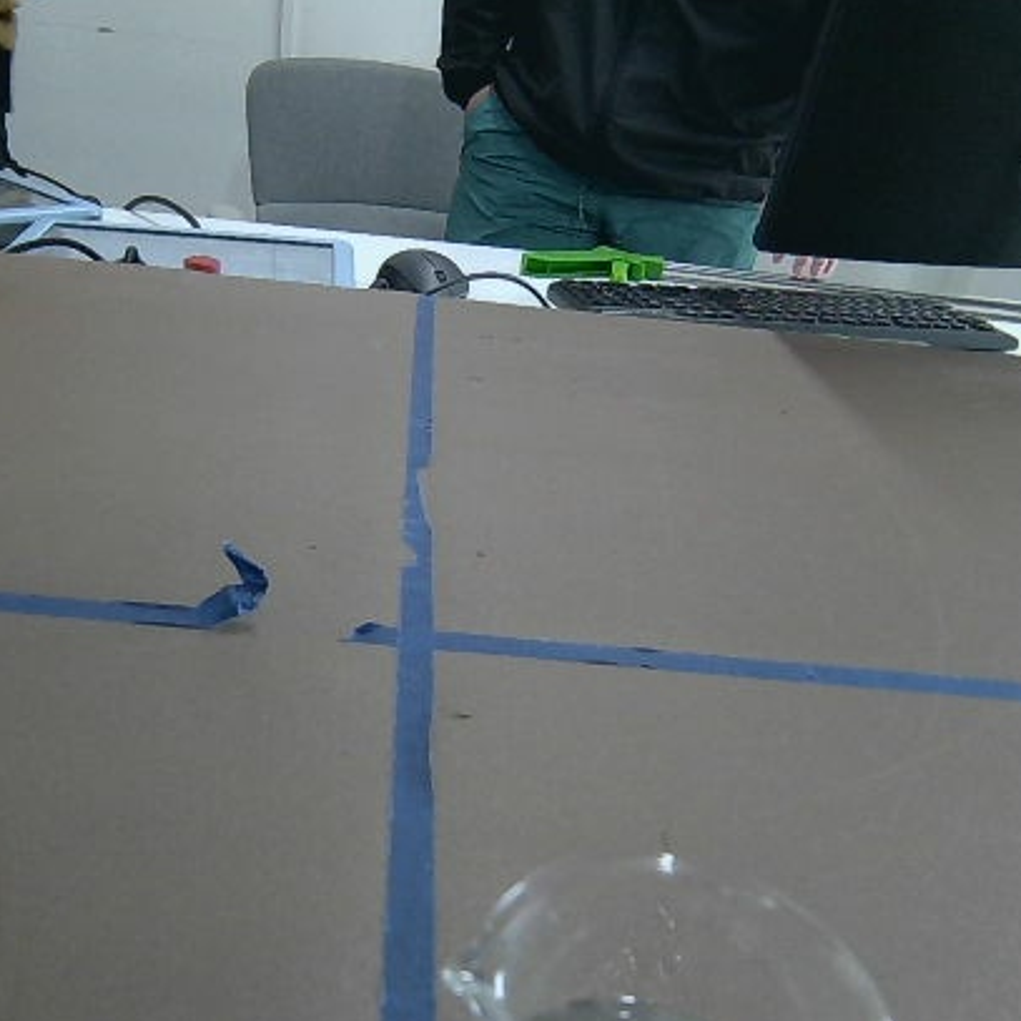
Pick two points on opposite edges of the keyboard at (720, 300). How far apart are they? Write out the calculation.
Physical size ≈ 44.3 cm
Edge pixels: (553, 285), (995, 327)
Apparent size = √((995 − 553)² + (327 − 285)²) = 444 px
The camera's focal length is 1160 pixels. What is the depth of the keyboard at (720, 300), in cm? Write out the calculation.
Distance = focal length × physical size / apparent size = 1160 × 44.3 / 444 = 115.7 cm
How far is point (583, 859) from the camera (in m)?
0.25
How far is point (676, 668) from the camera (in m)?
0.33
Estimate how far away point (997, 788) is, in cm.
29.3
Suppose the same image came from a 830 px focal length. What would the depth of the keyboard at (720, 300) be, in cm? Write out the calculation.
Distance = focal length × physical size / apparent size = 830 × 44.3 / 444 = 82.8 cm
